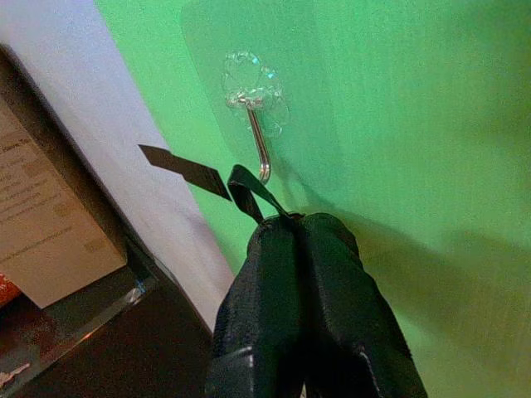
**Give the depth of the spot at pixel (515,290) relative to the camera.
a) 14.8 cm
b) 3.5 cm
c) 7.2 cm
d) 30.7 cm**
c) 7.2 cm

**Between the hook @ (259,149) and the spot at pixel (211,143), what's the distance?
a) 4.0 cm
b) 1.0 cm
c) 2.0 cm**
a) 4.0 cm

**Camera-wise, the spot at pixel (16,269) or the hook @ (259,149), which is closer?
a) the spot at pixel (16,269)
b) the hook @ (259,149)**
b) the hook @ (259,149)

